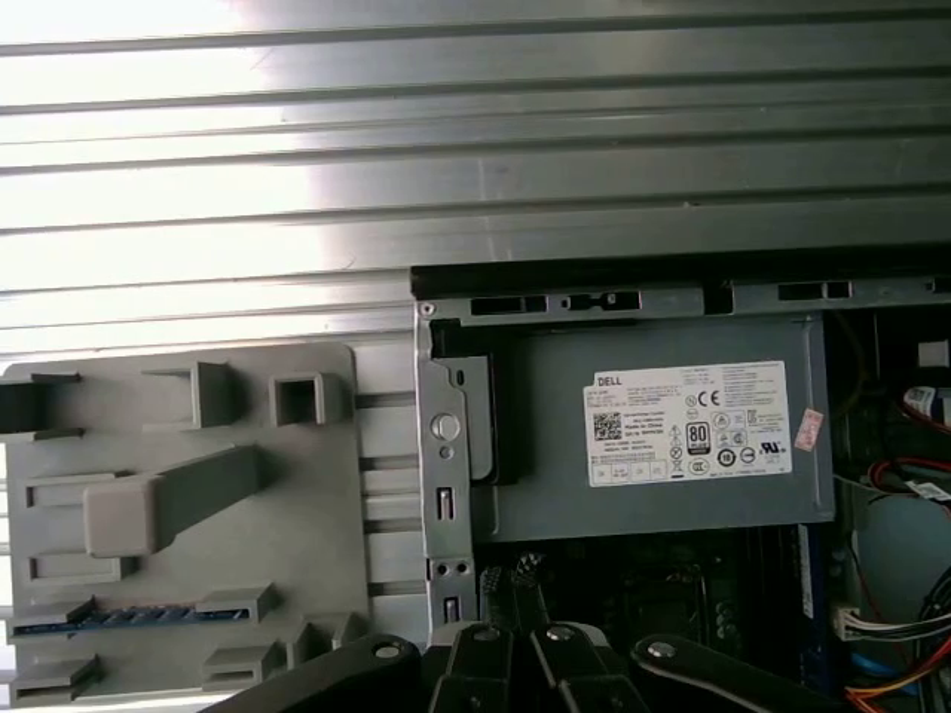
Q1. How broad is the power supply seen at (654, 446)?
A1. 3.1 in

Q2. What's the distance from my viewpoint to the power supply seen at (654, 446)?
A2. 8.6 in

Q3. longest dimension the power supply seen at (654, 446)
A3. 4.7 in

